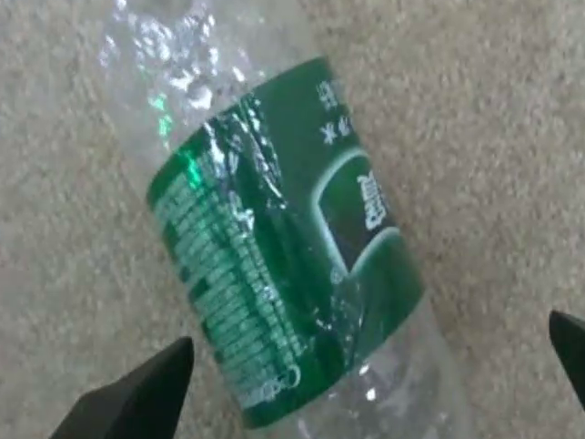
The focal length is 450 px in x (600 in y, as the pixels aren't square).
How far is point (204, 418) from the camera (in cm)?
15.6
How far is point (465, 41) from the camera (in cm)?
16.0
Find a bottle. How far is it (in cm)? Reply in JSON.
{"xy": [260, 186], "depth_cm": 11.1}
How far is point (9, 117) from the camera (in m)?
0.15
